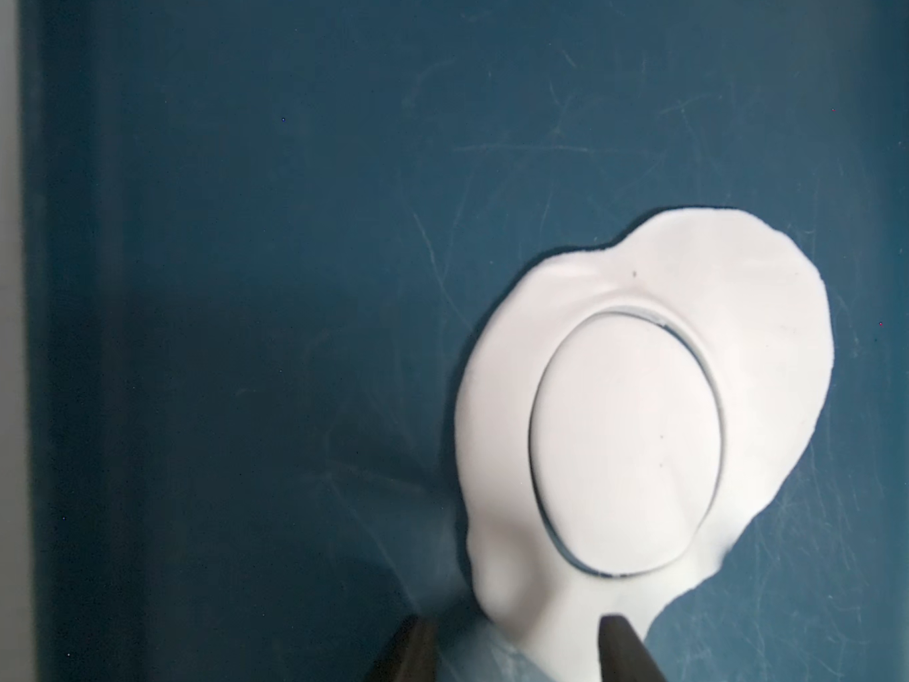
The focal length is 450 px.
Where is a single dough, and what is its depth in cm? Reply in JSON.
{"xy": [770, 318], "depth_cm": 14.1}
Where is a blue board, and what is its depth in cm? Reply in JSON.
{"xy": [233, 264], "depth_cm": 8.8}
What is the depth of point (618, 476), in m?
0.119
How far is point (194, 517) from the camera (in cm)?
8.5
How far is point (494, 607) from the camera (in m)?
0.105
